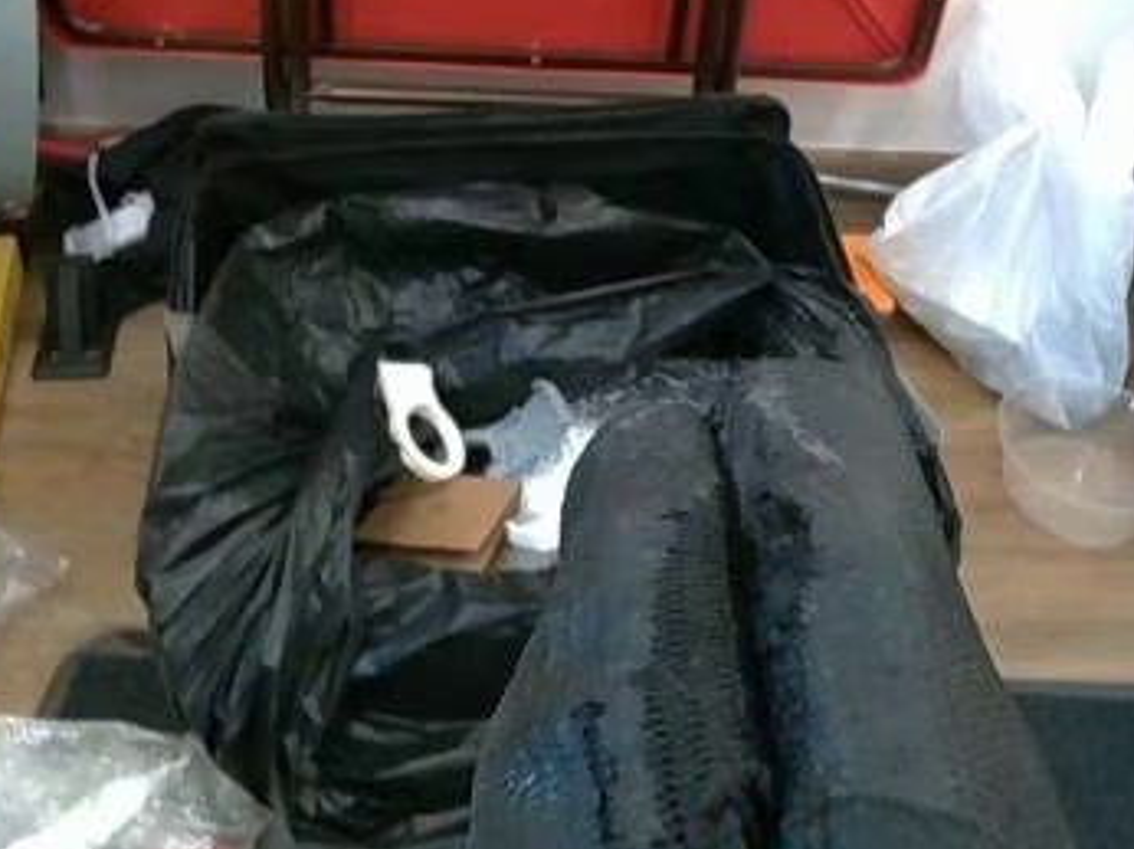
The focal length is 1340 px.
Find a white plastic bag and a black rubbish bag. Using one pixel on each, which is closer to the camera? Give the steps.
White plastic bag: pixel (1004, 250), depth ≈ 125.5 cm
Black rubbish bag: pixel (581, 250), depth ≈ 97.8 cm
Comparison: 97.8 < 125.5
Closer: black rubbish bag
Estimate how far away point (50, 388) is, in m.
1.15
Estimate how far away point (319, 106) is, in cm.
126.6
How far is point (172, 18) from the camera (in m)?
1.20
